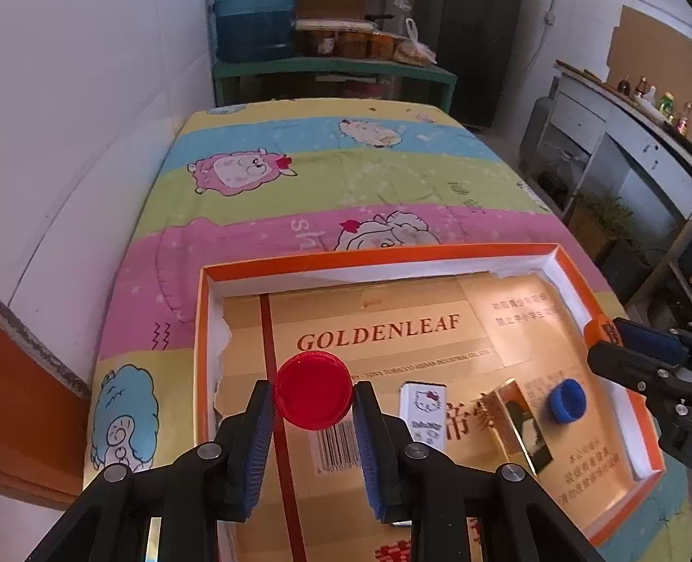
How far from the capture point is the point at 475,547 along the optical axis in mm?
113

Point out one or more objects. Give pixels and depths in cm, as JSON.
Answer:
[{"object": "orange-rimmed box", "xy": [375, 255], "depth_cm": 21.3}, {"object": "red cap", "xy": [314, 391], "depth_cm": 11.5}, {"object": "Hello Kitty packet", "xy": [422, 411], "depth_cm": 15.5}, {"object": "gold box", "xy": [518, 426], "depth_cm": 14.9}]

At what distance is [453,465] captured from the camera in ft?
0.231

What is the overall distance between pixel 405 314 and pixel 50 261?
247 mm

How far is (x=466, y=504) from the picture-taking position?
6.1cm

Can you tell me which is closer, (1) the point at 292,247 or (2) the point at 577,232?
(1) the point at 292,247

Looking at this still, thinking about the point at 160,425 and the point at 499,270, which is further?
the point at 499,270

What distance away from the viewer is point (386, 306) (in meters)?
0.218

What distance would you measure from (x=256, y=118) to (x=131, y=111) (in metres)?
0.217

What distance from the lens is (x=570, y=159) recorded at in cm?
118.6

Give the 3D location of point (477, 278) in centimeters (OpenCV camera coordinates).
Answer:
(10.8, -0.3, 24.8)

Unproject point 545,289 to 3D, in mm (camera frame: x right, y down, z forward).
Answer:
(182, 4, 250)

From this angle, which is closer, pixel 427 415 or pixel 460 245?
pixel 427 415

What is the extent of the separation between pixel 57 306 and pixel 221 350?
0.123 meters

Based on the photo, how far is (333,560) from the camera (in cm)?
11.1

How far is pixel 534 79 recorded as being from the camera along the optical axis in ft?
5.172

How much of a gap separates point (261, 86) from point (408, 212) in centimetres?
162.4

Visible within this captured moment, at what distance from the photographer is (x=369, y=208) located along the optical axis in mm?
297
